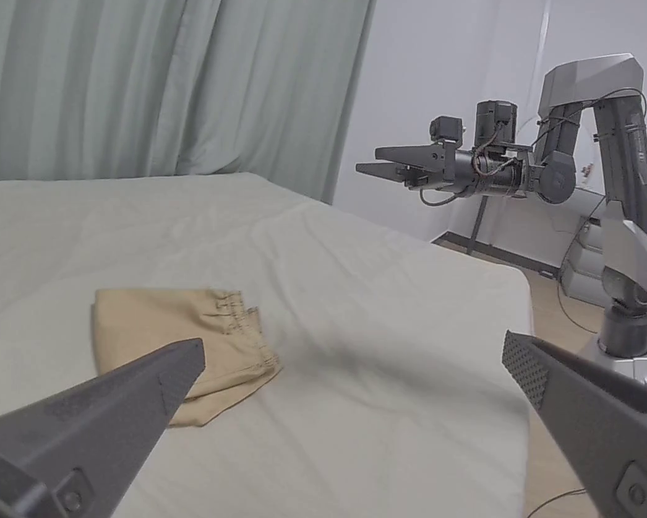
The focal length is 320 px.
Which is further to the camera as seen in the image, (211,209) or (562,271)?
(562,271)

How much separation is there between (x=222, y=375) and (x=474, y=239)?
2.522m

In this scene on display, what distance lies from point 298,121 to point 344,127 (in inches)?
18.38

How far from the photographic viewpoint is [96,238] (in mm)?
696

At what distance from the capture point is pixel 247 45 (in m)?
1.294

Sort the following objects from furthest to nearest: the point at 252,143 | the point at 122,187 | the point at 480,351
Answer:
the point at 252,143 > the point at 122,187 > the point at 480,351

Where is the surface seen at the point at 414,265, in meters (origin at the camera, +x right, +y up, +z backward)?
(0.282, -0.024, -0.987)

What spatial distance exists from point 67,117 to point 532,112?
2927mm

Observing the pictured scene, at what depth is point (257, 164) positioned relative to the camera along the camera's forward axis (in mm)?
1753

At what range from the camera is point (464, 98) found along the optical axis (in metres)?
1.919

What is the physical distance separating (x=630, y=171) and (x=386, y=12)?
2.240 metres

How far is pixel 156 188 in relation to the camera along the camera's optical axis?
1.141m

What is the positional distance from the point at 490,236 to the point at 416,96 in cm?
135.2

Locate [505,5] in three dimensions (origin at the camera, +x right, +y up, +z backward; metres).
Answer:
(1.523, 2.035, -1.872)

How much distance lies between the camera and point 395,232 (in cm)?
129.3

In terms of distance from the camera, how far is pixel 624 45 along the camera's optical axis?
1.525 m

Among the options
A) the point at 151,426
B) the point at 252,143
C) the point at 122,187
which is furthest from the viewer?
the point at 252,143

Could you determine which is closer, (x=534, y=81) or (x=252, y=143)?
(x=252, y=143)

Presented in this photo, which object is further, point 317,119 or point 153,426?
point 317,119

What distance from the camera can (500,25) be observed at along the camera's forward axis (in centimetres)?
194.6

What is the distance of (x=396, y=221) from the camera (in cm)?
225.5

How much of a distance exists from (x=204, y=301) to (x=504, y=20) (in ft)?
9.687

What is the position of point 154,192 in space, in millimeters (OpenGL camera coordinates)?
(-626, 223, -1101)
